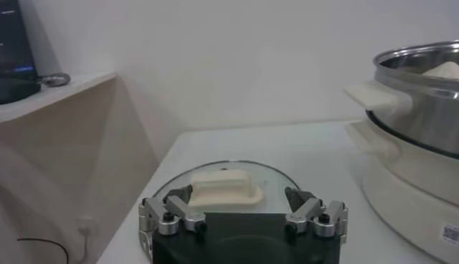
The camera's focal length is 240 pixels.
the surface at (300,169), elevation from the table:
0.000 metres.
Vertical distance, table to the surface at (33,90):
0.214 metres.
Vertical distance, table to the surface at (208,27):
0.278 metres.
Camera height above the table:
0.283 metres.
